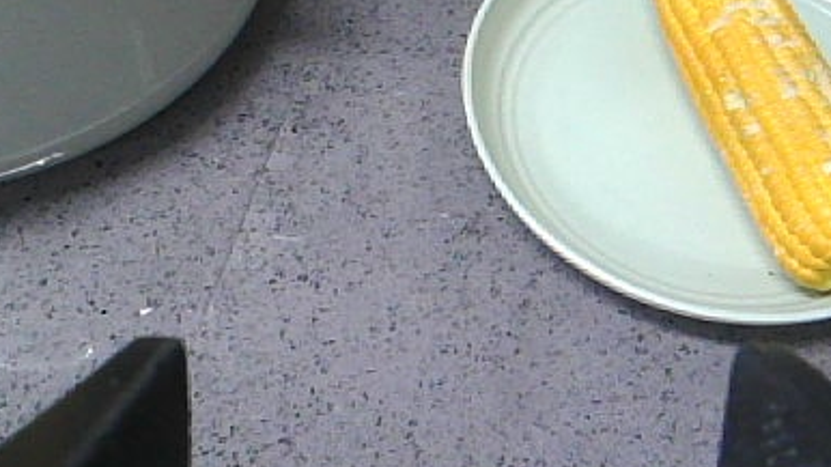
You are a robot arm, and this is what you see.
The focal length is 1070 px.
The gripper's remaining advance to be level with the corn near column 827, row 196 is 214 millimetres.
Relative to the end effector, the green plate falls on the right.
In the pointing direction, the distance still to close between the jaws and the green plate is 276 millimetres.
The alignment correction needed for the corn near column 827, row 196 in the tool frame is 117 millimetres right and 66 millimetres down.
